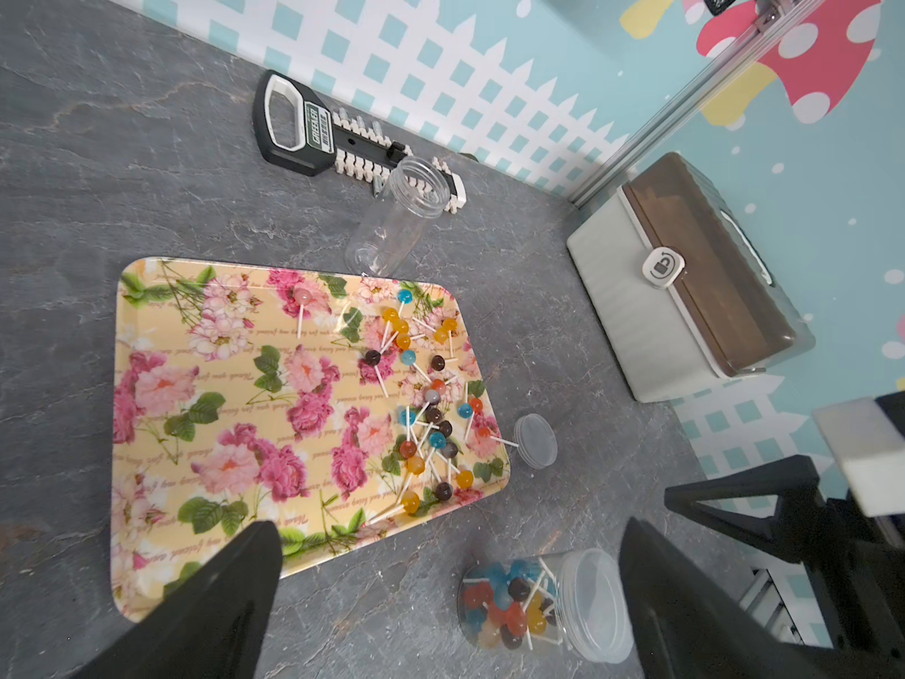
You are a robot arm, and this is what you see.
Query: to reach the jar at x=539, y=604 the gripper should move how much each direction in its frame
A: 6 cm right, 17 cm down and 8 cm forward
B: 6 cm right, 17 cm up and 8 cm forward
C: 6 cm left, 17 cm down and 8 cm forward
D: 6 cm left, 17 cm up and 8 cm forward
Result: A
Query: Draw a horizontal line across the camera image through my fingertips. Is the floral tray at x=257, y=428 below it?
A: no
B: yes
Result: A
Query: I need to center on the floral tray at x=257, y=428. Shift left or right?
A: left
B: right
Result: A
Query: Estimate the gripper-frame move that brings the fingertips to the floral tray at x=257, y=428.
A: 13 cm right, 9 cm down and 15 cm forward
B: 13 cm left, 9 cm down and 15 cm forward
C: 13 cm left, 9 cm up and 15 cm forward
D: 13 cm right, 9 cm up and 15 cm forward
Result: B
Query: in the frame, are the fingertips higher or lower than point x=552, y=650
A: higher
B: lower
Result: A
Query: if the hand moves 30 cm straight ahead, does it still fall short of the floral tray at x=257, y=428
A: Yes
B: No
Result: B
